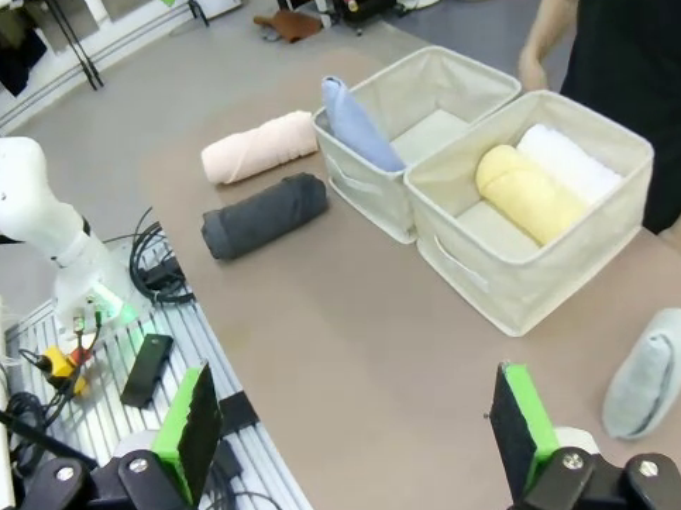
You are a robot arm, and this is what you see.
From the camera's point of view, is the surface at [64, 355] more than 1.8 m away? no
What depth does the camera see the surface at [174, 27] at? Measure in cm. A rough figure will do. 396 cm
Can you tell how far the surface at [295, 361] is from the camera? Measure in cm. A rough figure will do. 68 cm
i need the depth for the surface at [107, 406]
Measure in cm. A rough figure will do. 88 cm
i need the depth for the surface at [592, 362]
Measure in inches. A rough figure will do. 22 in
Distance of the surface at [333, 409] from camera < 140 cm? yes
